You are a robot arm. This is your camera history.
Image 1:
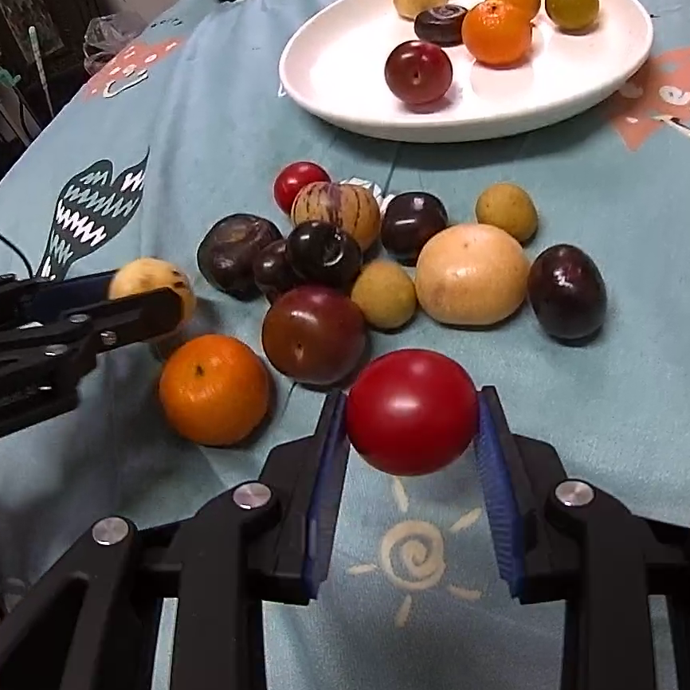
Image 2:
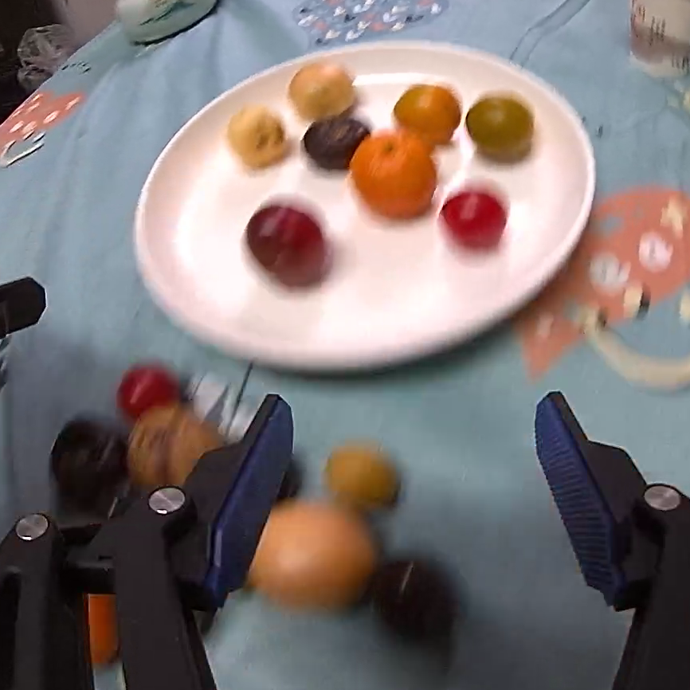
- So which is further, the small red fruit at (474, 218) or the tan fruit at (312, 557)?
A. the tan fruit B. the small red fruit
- B.
